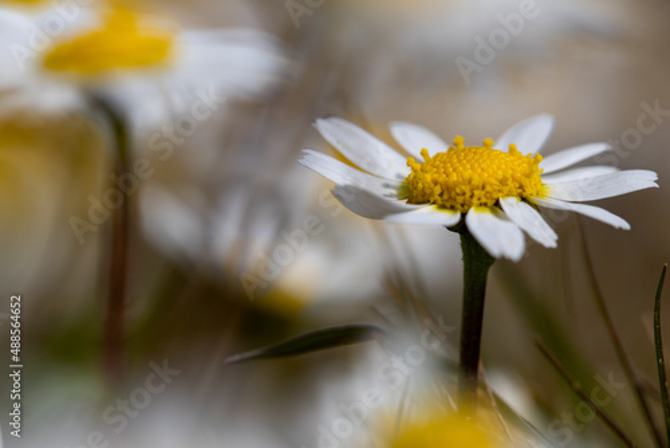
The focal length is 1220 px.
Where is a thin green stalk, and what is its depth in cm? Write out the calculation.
Pixel: (115, 248)
Edge pixels: (115, 109), (115, 380)
Apparent span = 380 - 109 = 271 px
Real span ≈ 2.3 cm
Distance from the camera = focal length × real span / apparent span = 1220 × 2.3 / 271 = 10.4 cm
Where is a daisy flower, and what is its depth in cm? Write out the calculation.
Pixel: (471, 181)
Edge pixels: (302, 162), (653, 187)
Apparent span = √((653 - 302)² + (187 - 162)²) = 352 px
Real span ≈ 2.3 cm
Distance from the camera = focal length × real span / apparent span = 1220 × 2.3 / 352 = 8.0 cm
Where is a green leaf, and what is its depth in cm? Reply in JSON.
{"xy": [314, 342], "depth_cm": 7.6}
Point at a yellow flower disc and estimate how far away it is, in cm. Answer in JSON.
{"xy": [472, 176], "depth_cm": 7.9}
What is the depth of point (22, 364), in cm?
10.9
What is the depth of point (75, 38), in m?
0.12
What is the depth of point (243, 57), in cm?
13.0
